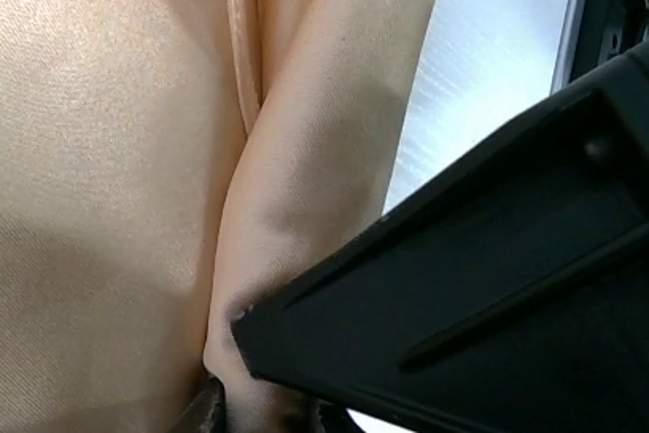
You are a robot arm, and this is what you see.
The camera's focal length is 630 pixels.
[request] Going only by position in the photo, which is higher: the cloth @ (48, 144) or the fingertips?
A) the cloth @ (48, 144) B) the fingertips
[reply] A)
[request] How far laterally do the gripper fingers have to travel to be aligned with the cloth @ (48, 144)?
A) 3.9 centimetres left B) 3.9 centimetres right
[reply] A)
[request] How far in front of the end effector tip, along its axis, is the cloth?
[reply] 1.6 centimetres.
